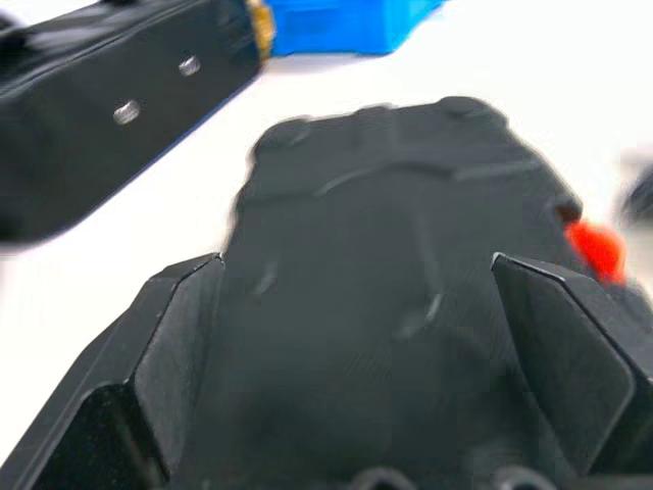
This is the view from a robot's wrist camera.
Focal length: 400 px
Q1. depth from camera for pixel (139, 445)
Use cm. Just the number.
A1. 6

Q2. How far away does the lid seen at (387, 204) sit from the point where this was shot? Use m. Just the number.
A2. 0.16

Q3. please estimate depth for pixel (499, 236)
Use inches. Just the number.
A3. 5

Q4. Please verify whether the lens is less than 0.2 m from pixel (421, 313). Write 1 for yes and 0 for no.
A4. 1

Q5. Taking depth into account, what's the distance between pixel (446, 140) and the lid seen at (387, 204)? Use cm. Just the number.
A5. 6

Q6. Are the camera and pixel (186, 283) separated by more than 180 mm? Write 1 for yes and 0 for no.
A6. 0

